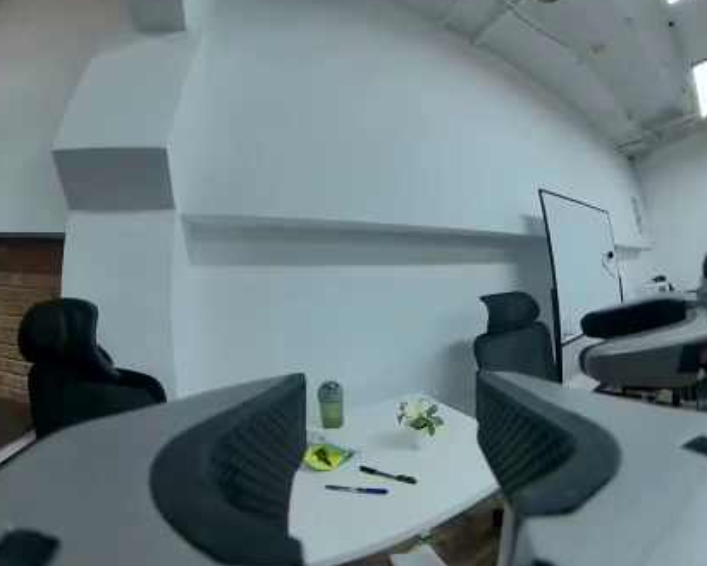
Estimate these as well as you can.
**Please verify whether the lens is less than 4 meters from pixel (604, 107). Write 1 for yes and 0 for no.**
1

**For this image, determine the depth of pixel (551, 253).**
About 1.15 meters

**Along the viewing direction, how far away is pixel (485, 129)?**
About 1.28 meters

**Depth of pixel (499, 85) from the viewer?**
About 1.41 meters

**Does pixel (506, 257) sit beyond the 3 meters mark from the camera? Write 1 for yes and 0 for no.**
0

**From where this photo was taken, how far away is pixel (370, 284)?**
About 1.15 meters

